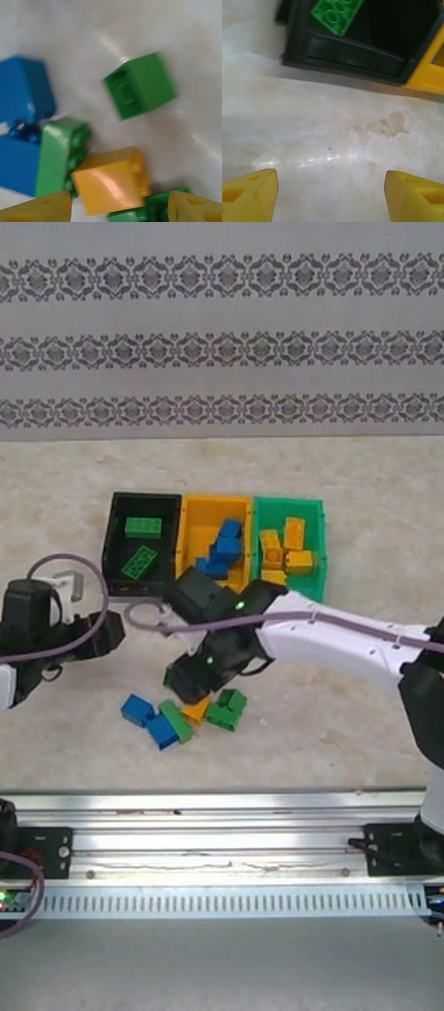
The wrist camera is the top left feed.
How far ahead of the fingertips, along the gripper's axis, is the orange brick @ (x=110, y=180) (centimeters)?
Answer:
3.3 centimeters
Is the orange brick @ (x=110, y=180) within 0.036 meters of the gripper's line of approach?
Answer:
Yes
